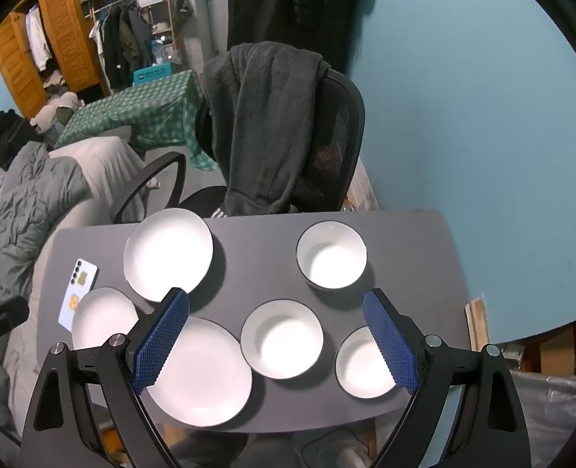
As far as I can tell, pixel (216, 361) is thirty centimetres from the camera.
As far as I can tell, pixel (311, 356) is twenty-nine centimetres from the camera.
As far as I can tell, pixel (117, 157) is ninety-one centimetres from the camera.
As far as I can tell, pixel (151, 188) is one hundred twenty-three centimetres from the camera.
As far as I can tell, pixel (190, 177) is one hundred twenty-nine centimetres from the camera.
As far as I can tell, pixel (215, 381) is twenty-nine centimetres from the camera.
The z-distance from the camera to pixel (420, 274) is thirty-nine centimetres.
A straight line from pixel (117, 157) to pixel (311, 356) would be one hundred nineteen centimetres long.
